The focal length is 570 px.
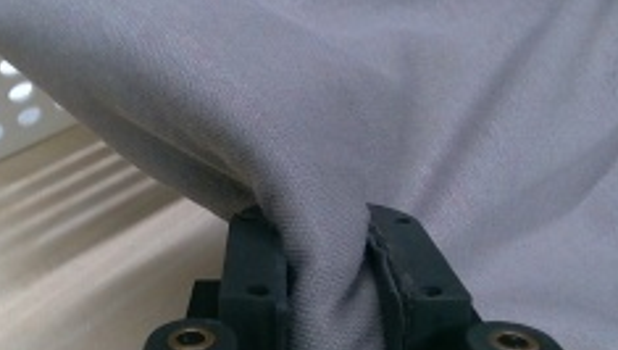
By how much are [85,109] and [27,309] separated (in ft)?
0.431

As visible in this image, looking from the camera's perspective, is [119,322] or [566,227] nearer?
[566,227]

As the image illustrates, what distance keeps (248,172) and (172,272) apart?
14.2 centimetres

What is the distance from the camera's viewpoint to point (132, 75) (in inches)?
3.60

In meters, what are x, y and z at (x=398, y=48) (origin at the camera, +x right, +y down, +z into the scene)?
(0.022, -0.031, 0.146)

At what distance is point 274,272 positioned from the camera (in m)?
0.081

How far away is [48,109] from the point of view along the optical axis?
215 millimetres

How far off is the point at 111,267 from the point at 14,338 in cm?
4.2

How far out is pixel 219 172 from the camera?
100mm

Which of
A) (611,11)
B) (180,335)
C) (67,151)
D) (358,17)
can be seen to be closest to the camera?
(180,335)

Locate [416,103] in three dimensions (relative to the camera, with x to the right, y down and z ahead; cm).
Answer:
(2.5, -1.6, 13.7)

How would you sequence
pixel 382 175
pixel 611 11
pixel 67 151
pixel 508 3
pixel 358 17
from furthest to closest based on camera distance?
1. pixel 67 151
2. pixel 611 11
3. pixel 508 3
4. pixel 358 17
5. pixel 382 175

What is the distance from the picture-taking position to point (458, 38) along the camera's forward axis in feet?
0.526

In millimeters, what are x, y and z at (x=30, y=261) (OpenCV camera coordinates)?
(-105, 33, 207)

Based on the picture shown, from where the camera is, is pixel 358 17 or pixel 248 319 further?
pixel 358 17

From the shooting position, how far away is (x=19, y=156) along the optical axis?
22.6 centimetres

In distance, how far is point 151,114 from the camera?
3.62 inches

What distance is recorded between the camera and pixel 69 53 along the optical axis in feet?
0.314

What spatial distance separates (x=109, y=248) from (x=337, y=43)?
0.430ft

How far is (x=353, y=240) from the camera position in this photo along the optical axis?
0.300ft

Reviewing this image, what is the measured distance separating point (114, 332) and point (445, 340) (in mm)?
159

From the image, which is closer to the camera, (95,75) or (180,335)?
(180,335)
